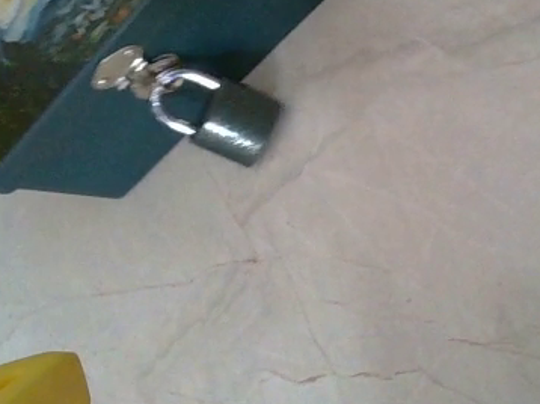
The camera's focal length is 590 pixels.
**Question:** Is the gripper pointing at the padlock at pixel <242, 116> tightly enough, meaning within 2 cm?
1. Yes
2. No
**Answer:** 2

**Question:** how far is the padlock at pixel <242, 116> in front of gripper along the direction its pointing
1. 28.5 cm
2. 15.5 cm
**Answer:** 2

